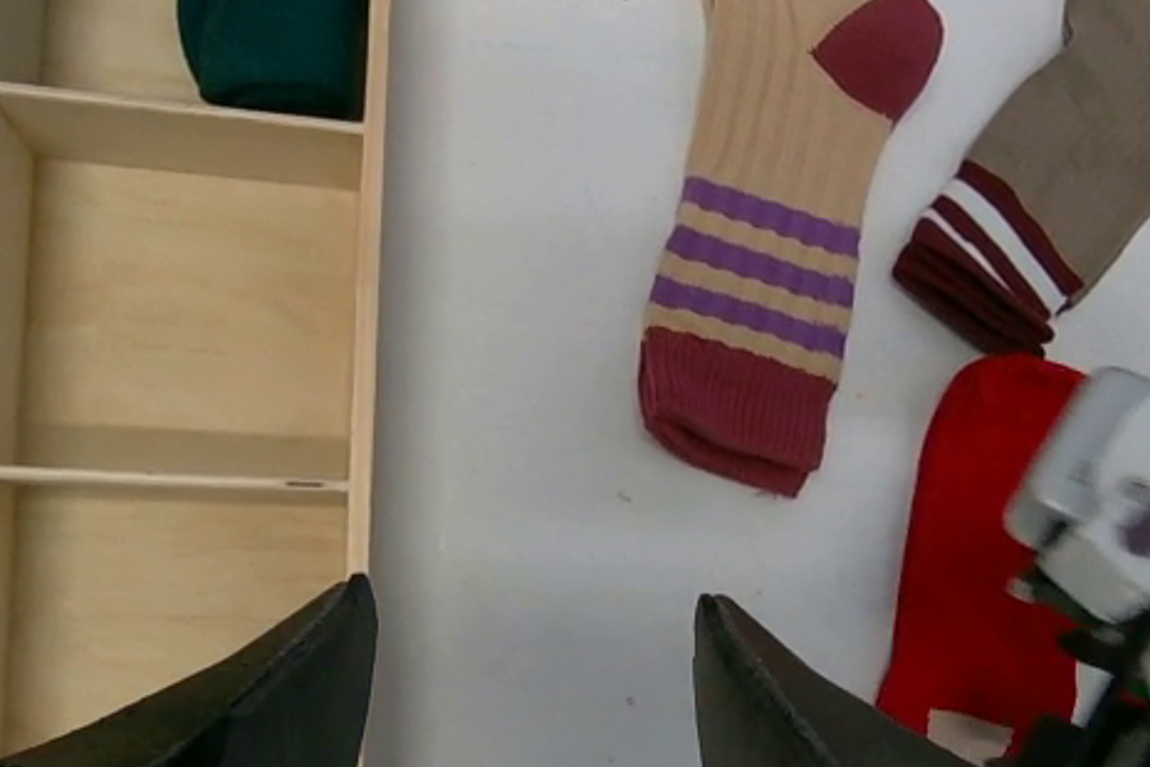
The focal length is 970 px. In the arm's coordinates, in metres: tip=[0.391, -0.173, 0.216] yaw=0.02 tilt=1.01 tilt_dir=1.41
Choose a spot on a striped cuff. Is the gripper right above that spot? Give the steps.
Striped cuff: pixel (995, 238)
Going straight down, the gripper lands at: (404, 600)
Gap right in the picture ≈ 0.236 m
Gap up in the picture ≈ 0.150 m
Picture right, in the arm's axes = (cos(yaw), sin(yaw)) = (cos(0.02), sin(0.02)) = (1.000, 0.020)
Picture up, in the arm's axes = (-sin(yaw), cos(yaw)) = (-0.020, 1.000)
Move = gap right * picture right + gap up * picture up = 0.236 * (1.000, 0.020) + 0.150 * (-0.020, 1.000) = (0.233, 0.155) m
Target = tip + move = (0.391, -0.173) + (0.233, 0.155) = (0.624, -0.018) m
Length of the move = sqrt(0.233^2 + 0.155^2) = 0.280 m
Lined up (within 0.02 m)? 0.280 >= 0.02, so no
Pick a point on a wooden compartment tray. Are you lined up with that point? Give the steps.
Wooden compartment tray: pixel (157, 367)
Going straight down, the gripper lands at: (404, 600)
Gap right in the picture ≈ -0.084 m
Gap up in the picture ≈ 0.078 m
Picture right, in the arm's axes = (cos(yaw), sin(yaw)) = (cos(0.02), sin(0.02)) = (1.000, 0.020)
Picture up, in the arm's axes = (-sin(yaw), cos(yaw)) = (-0.020, 1.000)
Move = gap right * picture right + gap up * picture up = -0.084 * (1.000, 0.020) + 0.078 * (-0.020, 1.000) = (-0.086, 0.076) m
Target = tip + move = (0.391, -0.173) + (-0.086, 0.076) = (0.305, -0.097) m
Length of the move = sqrt((-0.086)^2 + 0.076^2) = 0.115 m
Lined up (within 0.02 m)? 0.115 >= 0.02, so no
